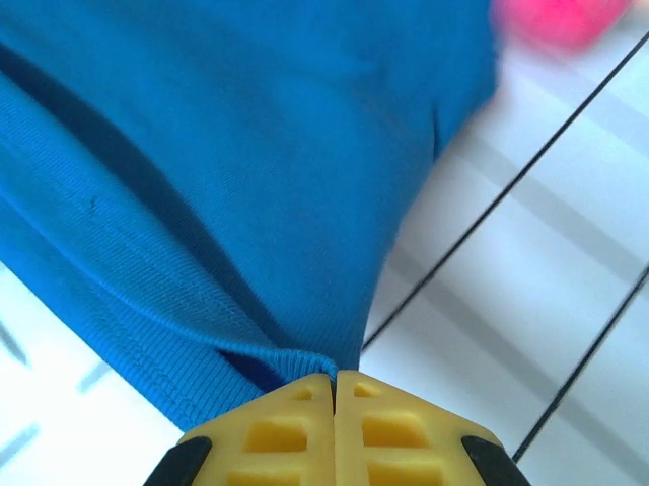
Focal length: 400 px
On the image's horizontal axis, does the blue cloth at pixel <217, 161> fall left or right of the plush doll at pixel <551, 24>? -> left
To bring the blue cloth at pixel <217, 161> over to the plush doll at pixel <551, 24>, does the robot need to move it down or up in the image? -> up
